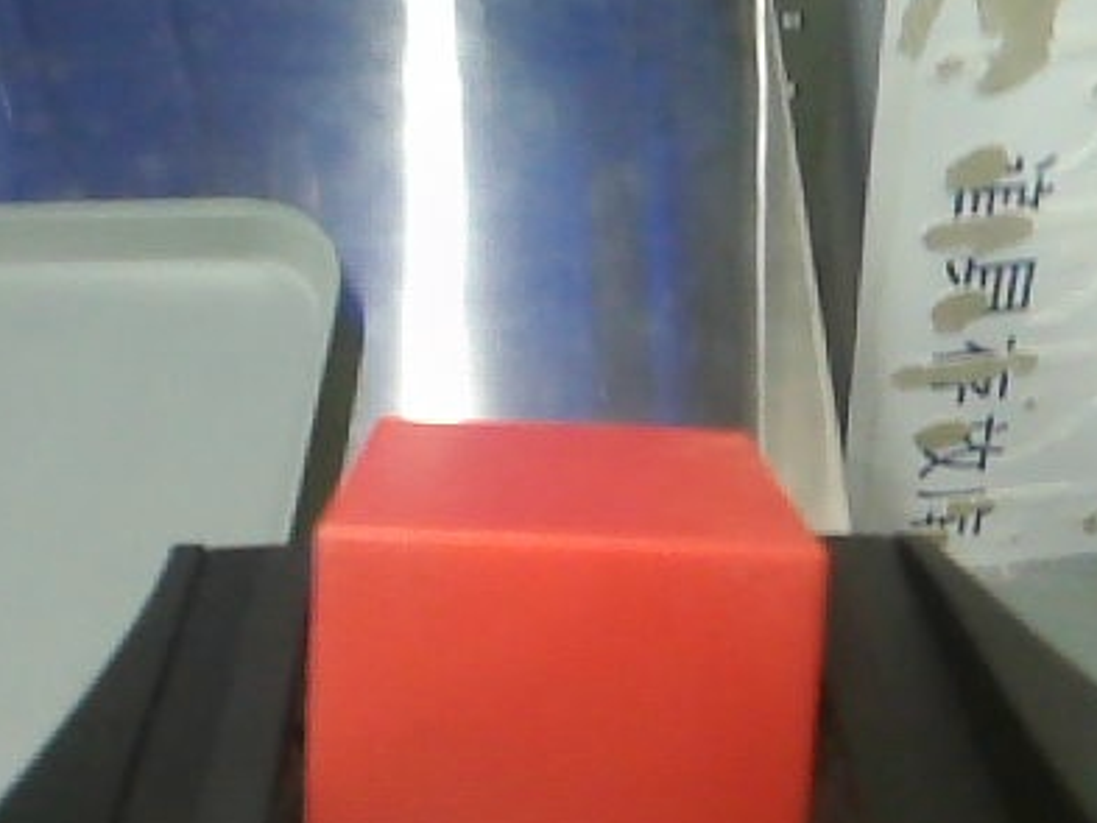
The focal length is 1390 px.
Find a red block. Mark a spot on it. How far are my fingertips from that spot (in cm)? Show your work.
Where the fingertips would meet: at (551, 613), depth ≈ 12.0 cm
Red block: at (565, 698), depth ≈ 8.6 cm
Ahead = object depth − fingertip depth = 8.6 − 12.0 = -3.4 cm
Right of the fingertips ≈ 0.1 cm
Down from the fingertips ≈ -0.3 cm
Straight-line distance = √(ahead² + right² + down²) = √((-3.4)² + 0.1² + (-0.3)²) = 3.4 cm
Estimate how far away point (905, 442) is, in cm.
108.3
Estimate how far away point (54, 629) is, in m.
0.32
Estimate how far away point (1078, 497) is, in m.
1.14
